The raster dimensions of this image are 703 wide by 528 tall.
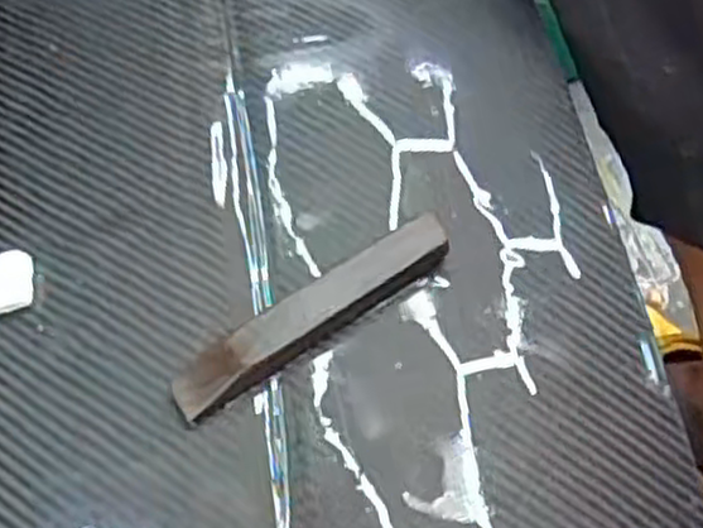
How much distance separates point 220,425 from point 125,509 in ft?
0.170

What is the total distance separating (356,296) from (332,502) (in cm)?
8.8

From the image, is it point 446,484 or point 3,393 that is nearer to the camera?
point 446,484

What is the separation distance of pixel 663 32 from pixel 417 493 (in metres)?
0.275

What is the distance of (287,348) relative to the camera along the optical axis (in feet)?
1.313

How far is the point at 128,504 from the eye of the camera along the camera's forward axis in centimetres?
39.1

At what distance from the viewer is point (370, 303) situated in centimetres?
41.3

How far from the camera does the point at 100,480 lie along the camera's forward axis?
39.7 cm

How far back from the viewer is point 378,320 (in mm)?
419

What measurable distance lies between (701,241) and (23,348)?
14.97 inches

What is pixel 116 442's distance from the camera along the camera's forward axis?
0.404 meters

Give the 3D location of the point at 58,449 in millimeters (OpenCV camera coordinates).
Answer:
(-128, 81, 408)

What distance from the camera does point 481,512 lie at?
1.238 feet

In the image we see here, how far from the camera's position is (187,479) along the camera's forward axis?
1.294 ft

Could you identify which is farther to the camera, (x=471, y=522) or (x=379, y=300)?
(x=379, y=300)

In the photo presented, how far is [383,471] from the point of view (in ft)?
1.274

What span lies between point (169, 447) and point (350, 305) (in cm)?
9.9

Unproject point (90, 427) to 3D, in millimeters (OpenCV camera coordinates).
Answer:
(-115, 72, 410)

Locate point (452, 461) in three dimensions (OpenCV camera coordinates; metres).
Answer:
(0.042, 0.083, 0.388)

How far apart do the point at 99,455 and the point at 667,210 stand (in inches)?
13.76
